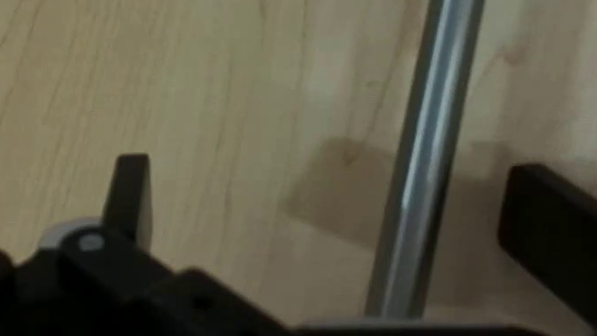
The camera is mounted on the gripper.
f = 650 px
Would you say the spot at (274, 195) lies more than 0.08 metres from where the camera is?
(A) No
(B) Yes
B
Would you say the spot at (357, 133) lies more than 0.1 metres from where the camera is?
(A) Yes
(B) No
A
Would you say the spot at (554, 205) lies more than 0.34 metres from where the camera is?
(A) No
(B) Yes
A
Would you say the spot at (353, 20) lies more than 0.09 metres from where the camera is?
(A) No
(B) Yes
B
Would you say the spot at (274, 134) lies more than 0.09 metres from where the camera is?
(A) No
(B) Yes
B
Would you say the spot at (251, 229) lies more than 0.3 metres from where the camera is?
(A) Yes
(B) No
B
